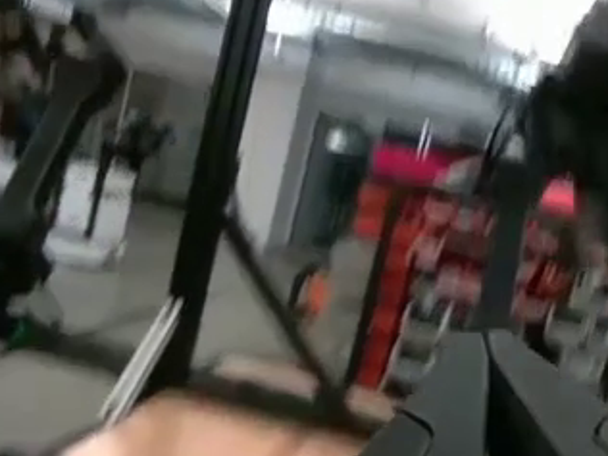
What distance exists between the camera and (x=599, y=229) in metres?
0.421

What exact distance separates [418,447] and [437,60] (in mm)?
4997

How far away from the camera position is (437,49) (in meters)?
4.770

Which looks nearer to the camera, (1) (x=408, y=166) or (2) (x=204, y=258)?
(2) (x=204, y=258)

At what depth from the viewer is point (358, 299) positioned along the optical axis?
261.4 cm

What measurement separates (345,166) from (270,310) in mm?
4305

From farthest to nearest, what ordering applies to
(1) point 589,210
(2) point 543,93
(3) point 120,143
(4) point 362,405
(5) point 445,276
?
(3) point 120,143, (5) point 445,276, (4) point 362,405, (2) point 543,93, (1) point 589,210

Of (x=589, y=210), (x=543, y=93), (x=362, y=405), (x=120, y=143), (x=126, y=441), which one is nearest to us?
(x=589, y=210)

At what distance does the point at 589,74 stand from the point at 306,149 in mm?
4662

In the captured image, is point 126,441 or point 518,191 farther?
point 518,191

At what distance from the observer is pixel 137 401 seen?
2.384ft

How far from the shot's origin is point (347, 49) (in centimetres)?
499.1

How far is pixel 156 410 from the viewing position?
0.716m

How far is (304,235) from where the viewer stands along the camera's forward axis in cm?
514.3

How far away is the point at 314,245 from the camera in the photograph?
5127 millimetres

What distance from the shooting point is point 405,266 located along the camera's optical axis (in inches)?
95.18

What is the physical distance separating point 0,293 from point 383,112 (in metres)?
4.293

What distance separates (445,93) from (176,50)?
2050 mm

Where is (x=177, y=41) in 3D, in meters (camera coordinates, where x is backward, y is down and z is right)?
(-4.943, -1.392, -0.902)

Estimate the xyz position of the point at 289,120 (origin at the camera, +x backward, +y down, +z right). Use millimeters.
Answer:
(-5104, -858, -86)

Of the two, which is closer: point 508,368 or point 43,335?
point 508,368

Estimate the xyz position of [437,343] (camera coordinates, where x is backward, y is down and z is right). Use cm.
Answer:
(-225.5, 43.0, 50.1)

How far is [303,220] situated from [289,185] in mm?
300
